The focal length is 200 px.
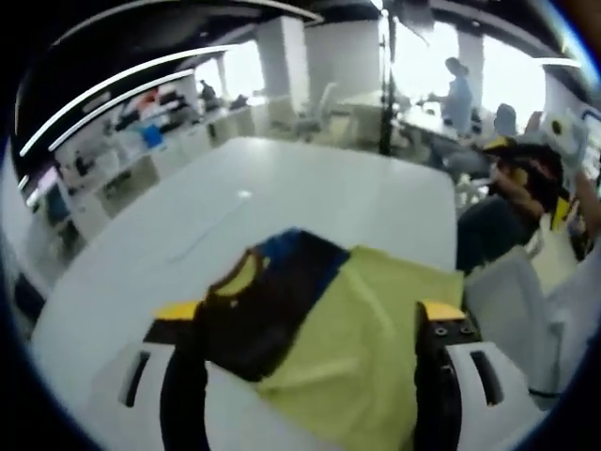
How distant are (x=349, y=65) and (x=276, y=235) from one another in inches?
188.14

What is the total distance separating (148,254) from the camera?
42.6 cm

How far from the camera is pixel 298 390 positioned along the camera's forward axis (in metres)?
0.20

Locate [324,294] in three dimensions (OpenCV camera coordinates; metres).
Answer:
(0.028, 0.128, 0.326)

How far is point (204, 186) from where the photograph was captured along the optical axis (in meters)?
0.67

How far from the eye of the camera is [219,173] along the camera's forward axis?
2.420 feet

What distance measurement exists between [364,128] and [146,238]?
94.54 inches

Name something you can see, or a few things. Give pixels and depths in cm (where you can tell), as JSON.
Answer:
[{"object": "garment", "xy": [272, 301], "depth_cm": 32.0}, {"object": "chair", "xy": [507, 301]}, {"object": "white strip", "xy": [211, 230], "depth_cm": 48.1}]

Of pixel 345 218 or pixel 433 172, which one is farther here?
pixel 433 172

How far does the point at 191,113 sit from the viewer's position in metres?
2.87

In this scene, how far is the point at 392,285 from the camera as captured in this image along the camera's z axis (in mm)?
323

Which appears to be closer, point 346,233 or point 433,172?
point 346,233

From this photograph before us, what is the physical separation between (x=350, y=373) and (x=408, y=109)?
111.8 cm

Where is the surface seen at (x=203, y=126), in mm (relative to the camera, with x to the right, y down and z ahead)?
(-1271, -1136, 1990)

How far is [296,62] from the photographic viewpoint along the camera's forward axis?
3.22 m

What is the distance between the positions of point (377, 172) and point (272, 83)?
4.20m

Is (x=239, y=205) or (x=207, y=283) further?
(x=239, y=205)

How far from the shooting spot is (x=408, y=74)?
2426 millimetres
